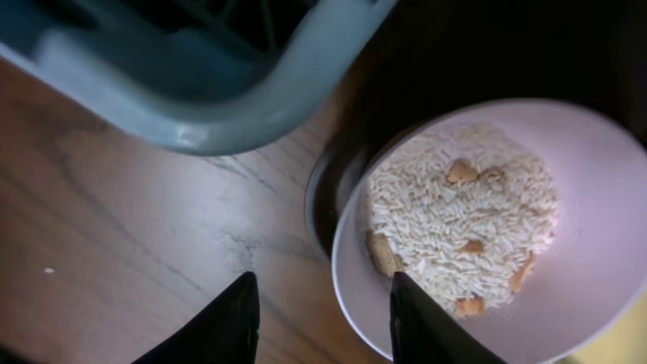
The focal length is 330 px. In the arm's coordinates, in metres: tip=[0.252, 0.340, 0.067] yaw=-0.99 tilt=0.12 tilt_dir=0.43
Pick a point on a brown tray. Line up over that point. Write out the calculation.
Brown tray: pixel (324, 192)
Spot straight below the gripper: (318, 212)
Gap right in the image: about 0.002 m
Gap up in the image: about 0.009 m
Image right, in the arm's axes = (cos(yaw), sin(yaw)) = (cos(-0.99), sin(-0.99)) = (0.549, -0.836)
Image up, in the arm's axes = (-sin(yaw), cos(yaw)) = (0.836, 0.549)
Move = gap right * image right + gap up * image up = 0.002 * (0.549, -0.836) + 0.009 * (0.836, 0.549) = (0.009, 0.003) m
Goal = tip + move = (0.252, 0.340) + (0.009, 0.003) = (0.261, 0.343) m
Length of the move = sqrt(0.009^2 + 0.003^2) = 0.009 m
Lined up before moving (within 0.02 m)? 0.009 < 0.02, so yes
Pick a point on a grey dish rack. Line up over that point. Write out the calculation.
Grey dish rack: pixel (202, 91)
Spot straight below the gripper: (318, 212)
Gap right in the image: about -0.022 m
Gap up in the image: about 0.059 m
Image right, in the arm's axes = (cos(yaw), sin(yaw)) = (cos(-0.99), sin(-0.99)) = (0.549, -0.836)
Image up, in the arm's axes = (-sin(yaw), cos(yaw)) = (0.836, 0.549)
Move = gap right * image right + gap up * image up = -0.022 * (0.549, -0.836) + 0.059 * (0.836, 0.549) = (0.037, 0.051) m
Goal = tip + move = (0.252, 0.340) + (0.037, 0.051) = (0.289, 0.391) m
Length of the move = sqrt(0.037^2 + 0.051^2) = 0.063 m
Lined up before moving (within 0.02 m)? 0.063 >= 0.02, so no
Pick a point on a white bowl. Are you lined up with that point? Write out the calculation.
White bowl: pixel (607, 182)
Spot straight below the gripper: (318, 212)
Gap right in the image: about 0.123 m
Gap up in the image: about 0.020 m
Image right, in the arm's axes = (cos(yaw), sin(yaw)) = (cos(-0.99), sin(-0.99)) = (0.549, -0.836)
Image up, in the arm's axes = (-sin(yaw), cos(yaw)) = (0.836, 0.549)
Move = gap right * image right + gap up * image up = 0.123 * (0.549, -0.836) + 0.020 * (0.836, 0.549) = (0.084, -0.092) m
Goal = tip + move = (0.252, 0.340) + (0.084, -0.092) = (0.336, 0.248) m
Length of the move = sqrt(0.084^2 + (-0.092)^2) = 0.125 m
Lined up (within 0.02 m)? 0.125 >= 0.02, so no
